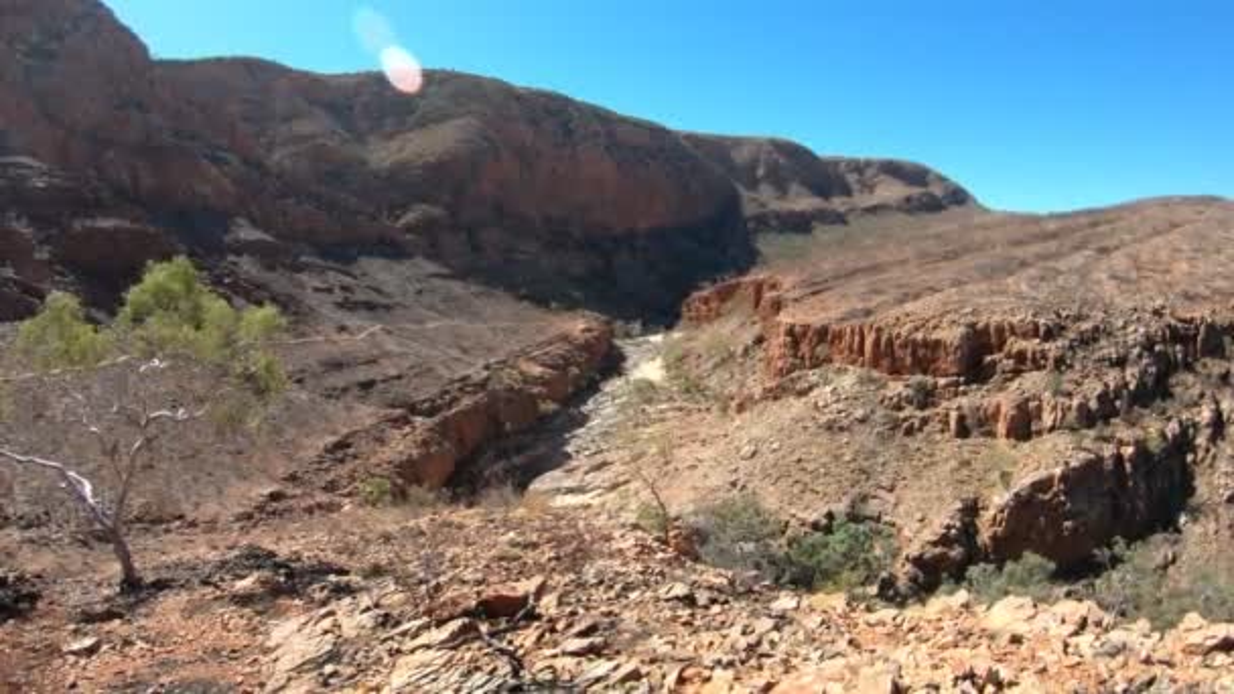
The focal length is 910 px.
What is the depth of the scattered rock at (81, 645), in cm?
875.0
